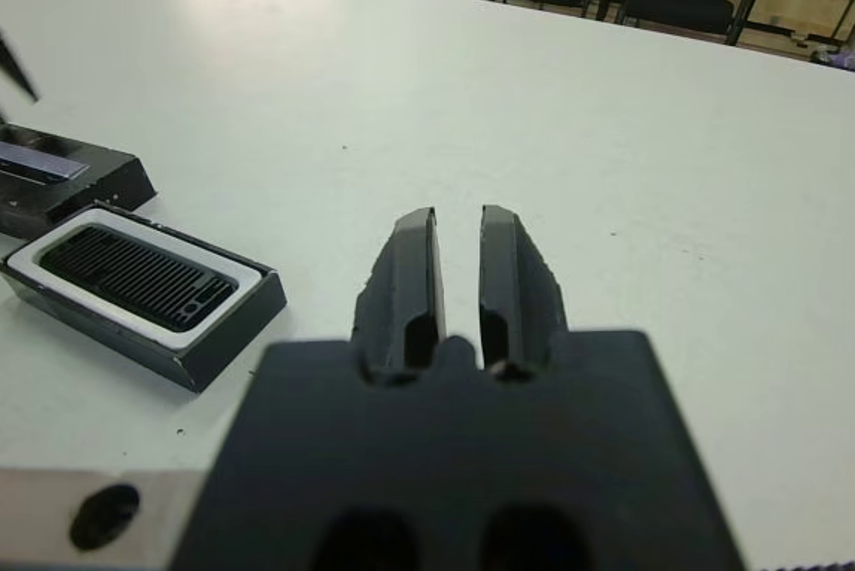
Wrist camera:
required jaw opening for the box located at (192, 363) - 5.4 cm
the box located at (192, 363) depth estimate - 15.5 cm
